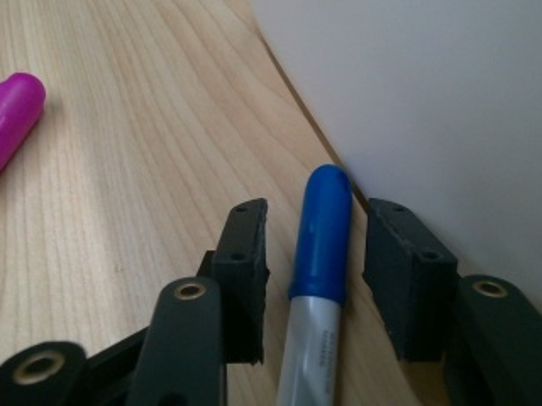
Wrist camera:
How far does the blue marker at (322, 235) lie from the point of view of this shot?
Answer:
It's roughly 4.5 in from the lens.
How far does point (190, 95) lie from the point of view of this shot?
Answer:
It's roughly 6.1 in from the lens.
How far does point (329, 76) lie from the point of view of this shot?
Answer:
It's roughly 4.6 in from the lens.
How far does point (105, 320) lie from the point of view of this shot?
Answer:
It's roughly 4.4 in from the lens.
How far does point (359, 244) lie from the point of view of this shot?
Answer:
It's roughly 4.8 in from the lens.
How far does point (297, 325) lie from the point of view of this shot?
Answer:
It's roughly 4.2 in from the lens.
